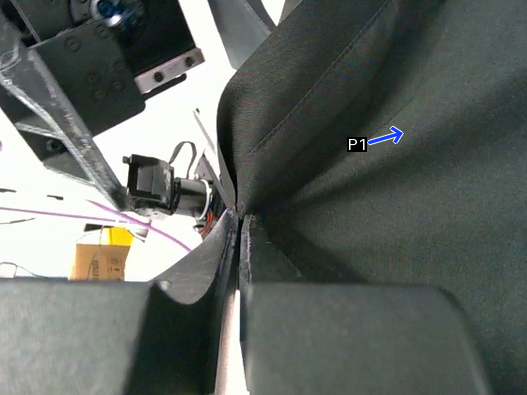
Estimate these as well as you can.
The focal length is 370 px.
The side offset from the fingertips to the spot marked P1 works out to 6.5 centimeters right.
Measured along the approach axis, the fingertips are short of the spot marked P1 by 3.0 centimeters.
